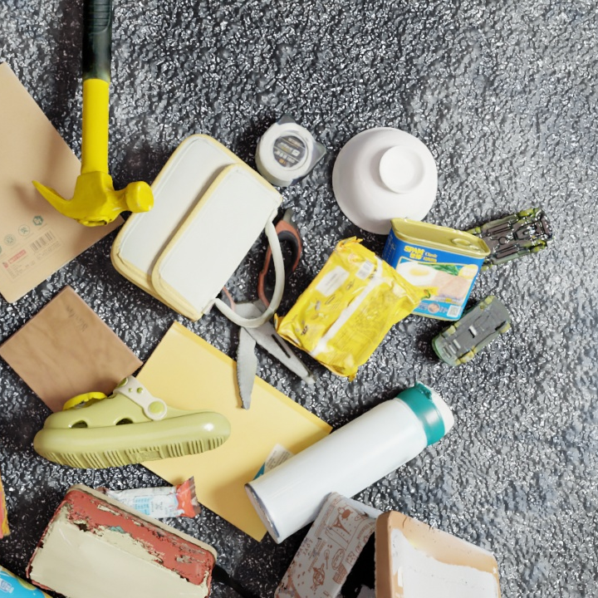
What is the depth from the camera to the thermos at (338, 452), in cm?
78.5
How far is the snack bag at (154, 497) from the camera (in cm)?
78.1
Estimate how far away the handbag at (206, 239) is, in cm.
77.1
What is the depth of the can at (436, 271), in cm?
79.5
